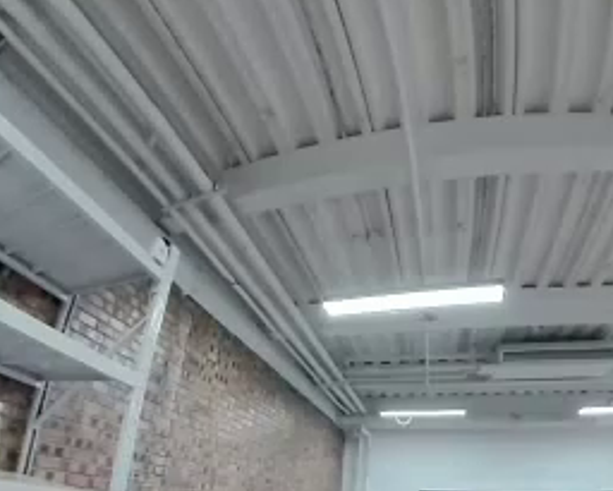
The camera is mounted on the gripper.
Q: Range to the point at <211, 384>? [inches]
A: About 90 inches from the camera.
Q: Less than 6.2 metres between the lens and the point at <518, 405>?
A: Yes
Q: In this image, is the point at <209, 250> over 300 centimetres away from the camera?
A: No
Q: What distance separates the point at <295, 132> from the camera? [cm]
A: Roughly 201 centimetres.
